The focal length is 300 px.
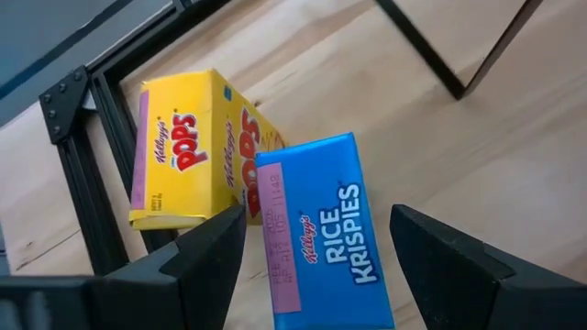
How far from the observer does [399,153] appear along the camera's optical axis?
0.22 m

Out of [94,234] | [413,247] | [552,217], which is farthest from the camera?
[94,234]

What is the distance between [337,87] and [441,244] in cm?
18.9

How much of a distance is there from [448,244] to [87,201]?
11.77 inches

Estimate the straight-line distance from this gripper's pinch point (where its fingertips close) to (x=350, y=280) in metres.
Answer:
0.03

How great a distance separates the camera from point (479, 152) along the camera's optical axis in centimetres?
21.0

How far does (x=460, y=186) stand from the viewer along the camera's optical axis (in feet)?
0.68

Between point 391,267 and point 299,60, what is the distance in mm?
182

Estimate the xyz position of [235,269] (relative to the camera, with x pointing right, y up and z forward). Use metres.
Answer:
(-0.019, -0.032, 0.093)

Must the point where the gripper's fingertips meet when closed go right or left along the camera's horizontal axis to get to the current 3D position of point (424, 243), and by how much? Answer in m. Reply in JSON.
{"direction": "right", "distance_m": 0.027}

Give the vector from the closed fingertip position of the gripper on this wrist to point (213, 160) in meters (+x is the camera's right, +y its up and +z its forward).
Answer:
(-0.045, 0.022, 0.017)

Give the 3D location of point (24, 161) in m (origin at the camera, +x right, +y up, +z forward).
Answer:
(-0.290, 0.006, 0.315)

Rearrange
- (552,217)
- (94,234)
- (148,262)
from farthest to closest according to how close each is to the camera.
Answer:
(94,234) > (552,217) > (148,262)

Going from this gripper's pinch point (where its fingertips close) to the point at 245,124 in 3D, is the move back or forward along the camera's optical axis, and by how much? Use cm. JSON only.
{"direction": "forward", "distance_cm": 5.3}

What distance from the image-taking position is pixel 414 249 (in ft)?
0.29

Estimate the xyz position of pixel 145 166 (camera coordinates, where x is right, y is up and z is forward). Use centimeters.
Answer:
(-6.5, 0.1, 12.8)

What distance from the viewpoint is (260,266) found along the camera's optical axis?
234 millimetres

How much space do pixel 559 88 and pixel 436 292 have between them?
21.2 cm

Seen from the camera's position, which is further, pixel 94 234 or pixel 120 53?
pixel 120 53

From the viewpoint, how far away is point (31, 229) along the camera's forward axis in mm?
293

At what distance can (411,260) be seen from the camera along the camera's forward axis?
9.1 cm

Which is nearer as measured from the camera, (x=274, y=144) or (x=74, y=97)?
(x=274, y=144)

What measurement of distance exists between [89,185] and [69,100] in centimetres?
9.0

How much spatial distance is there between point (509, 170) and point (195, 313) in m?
0.22

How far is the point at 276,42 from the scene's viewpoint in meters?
0.27

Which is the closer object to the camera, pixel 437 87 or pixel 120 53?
pixel 437 87

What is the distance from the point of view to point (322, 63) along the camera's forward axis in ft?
0.83
